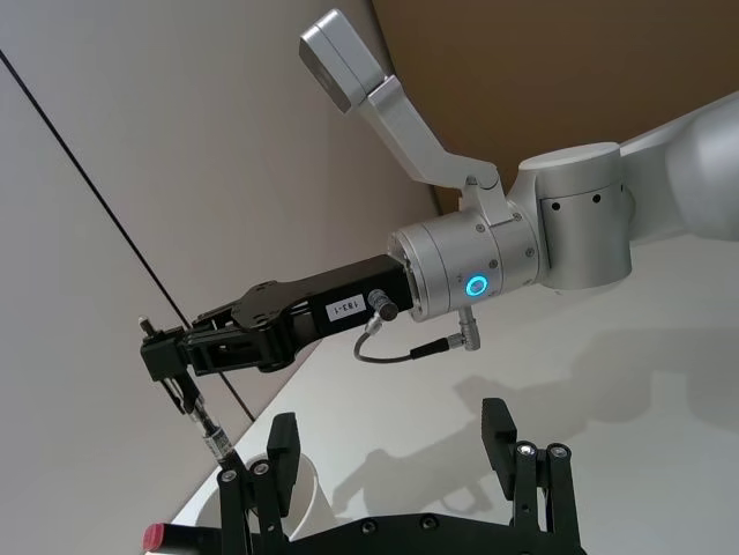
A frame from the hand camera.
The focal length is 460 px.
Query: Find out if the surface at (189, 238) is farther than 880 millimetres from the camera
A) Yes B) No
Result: B
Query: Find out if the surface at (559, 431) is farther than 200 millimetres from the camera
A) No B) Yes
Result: B
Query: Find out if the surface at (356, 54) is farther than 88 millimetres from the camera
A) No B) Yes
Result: B
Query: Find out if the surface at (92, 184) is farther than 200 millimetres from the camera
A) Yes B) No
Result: A
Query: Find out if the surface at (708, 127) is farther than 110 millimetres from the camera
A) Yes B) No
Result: A
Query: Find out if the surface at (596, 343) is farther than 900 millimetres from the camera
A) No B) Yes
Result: A
